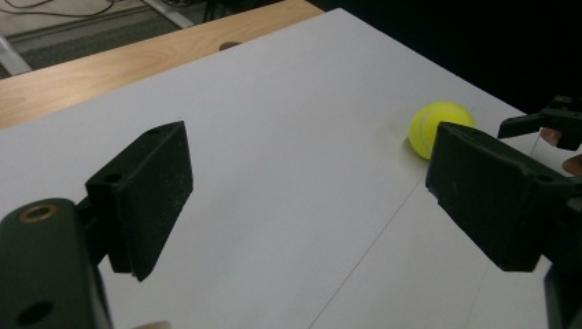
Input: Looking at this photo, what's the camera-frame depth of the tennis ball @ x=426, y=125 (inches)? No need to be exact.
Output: About 12in.
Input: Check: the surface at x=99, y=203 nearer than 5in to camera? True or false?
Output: True.
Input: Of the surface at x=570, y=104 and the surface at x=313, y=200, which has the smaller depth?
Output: The surface at x=313, y=200.
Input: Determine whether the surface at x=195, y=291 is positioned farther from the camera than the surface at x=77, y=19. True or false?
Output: False.
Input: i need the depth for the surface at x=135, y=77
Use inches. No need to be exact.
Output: About 15in.
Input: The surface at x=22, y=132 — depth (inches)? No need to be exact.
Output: About 10in.
